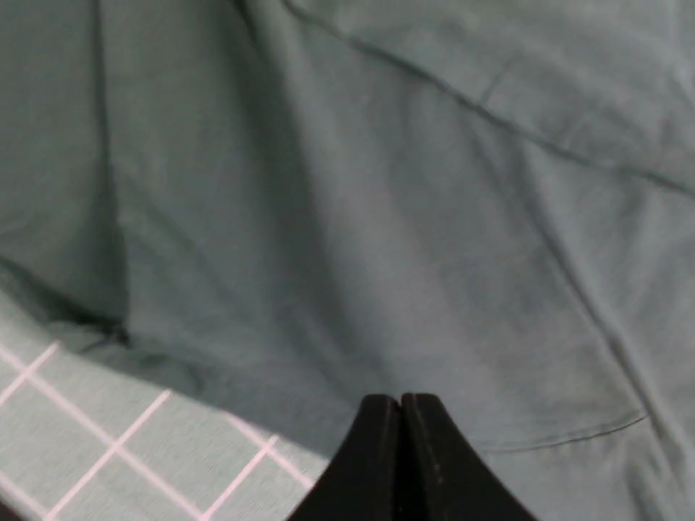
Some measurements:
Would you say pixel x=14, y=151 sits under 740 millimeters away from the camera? yes
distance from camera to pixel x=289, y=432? Its depth is about 292 millimeters.
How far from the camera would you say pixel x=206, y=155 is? Pixel x=206, y=155 sits about 307 millimeters away.
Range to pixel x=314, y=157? The depth is 311 millimeters.
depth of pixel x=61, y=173 Close to 299 millimeters.
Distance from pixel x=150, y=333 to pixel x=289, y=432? Just about 74 millimeters.
